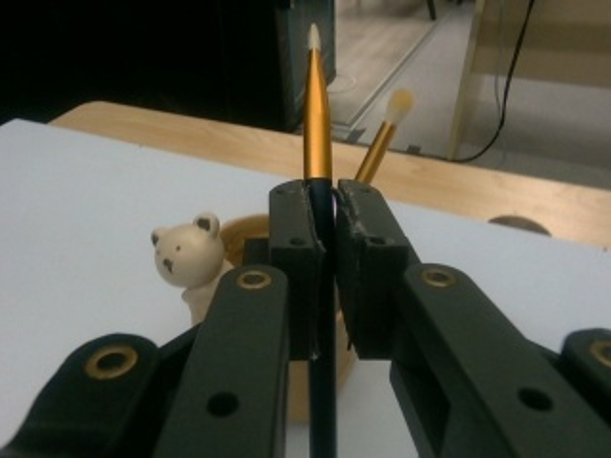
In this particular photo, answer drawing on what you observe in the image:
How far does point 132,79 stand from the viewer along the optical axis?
55.04 inches

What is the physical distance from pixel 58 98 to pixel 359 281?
1.39 meters

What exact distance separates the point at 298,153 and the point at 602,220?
0.27 m

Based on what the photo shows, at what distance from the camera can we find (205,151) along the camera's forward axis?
0.44 metres

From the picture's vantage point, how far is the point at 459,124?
1.52 meters

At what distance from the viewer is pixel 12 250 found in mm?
310

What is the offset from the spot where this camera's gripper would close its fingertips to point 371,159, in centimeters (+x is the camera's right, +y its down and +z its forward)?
(2.2, -3.6, 6.2)

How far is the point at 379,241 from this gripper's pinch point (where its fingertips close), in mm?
34

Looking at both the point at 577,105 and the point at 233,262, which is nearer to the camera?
the point at 233,262

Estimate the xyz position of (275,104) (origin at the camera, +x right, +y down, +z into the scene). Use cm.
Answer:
(-11.1, -46.6, 154.3)

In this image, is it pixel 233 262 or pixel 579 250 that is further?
pixel 579 250

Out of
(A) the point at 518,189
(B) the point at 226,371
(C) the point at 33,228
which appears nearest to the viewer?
(B) the point at 226,371

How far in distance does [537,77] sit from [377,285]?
147.1 cm

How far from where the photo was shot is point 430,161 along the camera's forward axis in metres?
0.40

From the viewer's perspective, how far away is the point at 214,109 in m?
1.40

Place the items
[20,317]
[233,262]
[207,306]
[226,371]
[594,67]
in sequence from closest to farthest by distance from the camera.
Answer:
[226,371], [207,306], [233,262], [20,317], [594,67]

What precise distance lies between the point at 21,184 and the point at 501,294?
411mm

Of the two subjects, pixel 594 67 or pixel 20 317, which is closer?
pixel 20 317

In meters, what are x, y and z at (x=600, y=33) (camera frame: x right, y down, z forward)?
(0.804, -0.535, 1.151)

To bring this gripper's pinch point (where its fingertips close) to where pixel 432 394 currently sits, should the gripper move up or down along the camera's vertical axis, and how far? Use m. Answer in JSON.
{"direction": "down", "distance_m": 0.022}

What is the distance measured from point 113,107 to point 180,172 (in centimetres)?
24.1

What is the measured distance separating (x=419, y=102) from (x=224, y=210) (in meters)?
1.86

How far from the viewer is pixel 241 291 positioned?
7.1 centimetres

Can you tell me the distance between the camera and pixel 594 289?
0.831ft

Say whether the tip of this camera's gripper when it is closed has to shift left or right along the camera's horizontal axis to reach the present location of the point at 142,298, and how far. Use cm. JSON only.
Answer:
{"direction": "left", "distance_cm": 11.2}

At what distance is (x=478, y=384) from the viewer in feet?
0.17

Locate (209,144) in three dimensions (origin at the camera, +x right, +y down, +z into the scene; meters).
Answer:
(-0.106, -0.093, 0.452)
